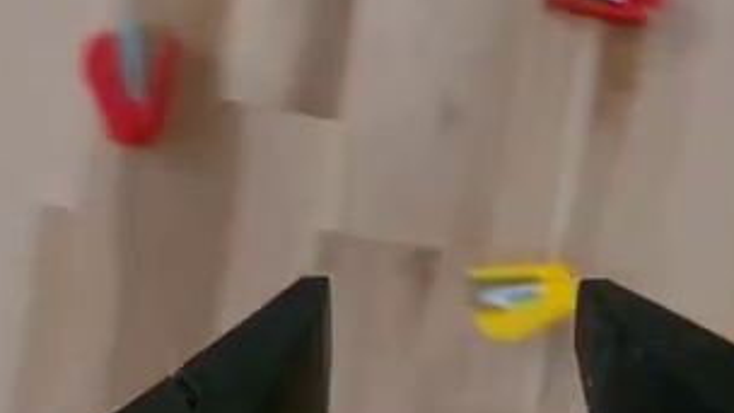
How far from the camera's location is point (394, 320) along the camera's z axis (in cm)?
28.5

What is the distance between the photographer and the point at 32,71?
0.277m

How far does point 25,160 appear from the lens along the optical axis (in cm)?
27.9

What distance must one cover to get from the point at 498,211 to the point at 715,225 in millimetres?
81

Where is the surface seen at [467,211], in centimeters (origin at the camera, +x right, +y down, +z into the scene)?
(3.6, 0.2, 28.3)

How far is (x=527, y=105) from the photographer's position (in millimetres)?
280

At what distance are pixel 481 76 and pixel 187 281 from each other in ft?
0.423

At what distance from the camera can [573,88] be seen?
28.0 centimetres

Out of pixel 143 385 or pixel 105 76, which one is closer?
pixel 105 76

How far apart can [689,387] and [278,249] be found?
0.219 metres

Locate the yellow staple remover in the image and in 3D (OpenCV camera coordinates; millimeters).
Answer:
(520,298), at (53, 32, 270)

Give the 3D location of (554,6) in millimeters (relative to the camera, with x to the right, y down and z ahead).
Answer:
(66, -71, 275)

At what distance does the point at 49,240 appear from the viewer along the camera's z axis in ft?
0.922

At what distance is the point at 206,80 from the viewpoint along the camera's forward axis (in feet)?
0.912

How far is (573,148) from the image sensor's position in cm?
28.1

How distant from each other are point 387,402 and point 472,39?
13.5 cm
